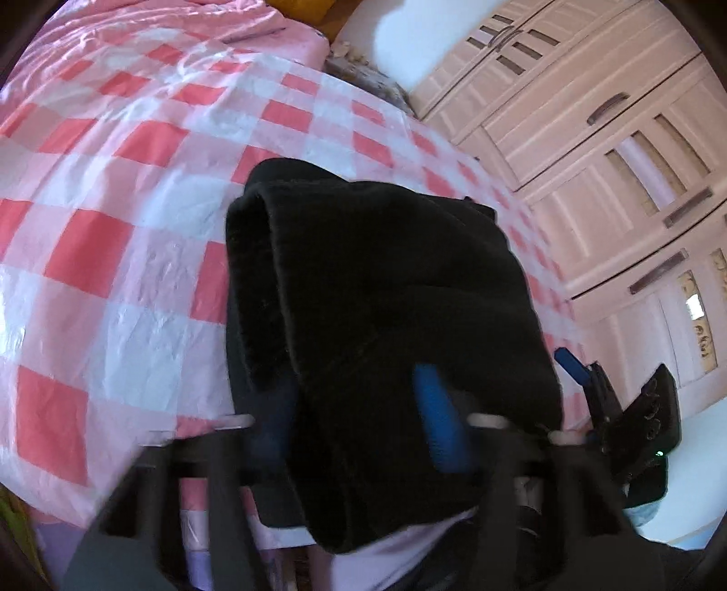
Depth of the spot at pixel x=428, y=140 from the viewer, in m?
The camera depth at the spot at pixel x=428, y=140 is 0.435 meters.
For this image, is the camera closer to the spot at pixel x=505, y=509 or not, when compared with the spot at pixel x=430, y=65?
yes
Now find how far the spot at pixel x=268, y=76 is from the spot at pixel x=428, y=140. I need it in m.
The real-world distance between the spot at pixel x=428, y=140 and the spot at pixel x=268, y=76 is approximately 0.293 meters.
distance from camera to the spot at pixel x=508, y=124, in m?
The spot at pixel x=508, y=124 appears at a camera distance of 0.800 meters.
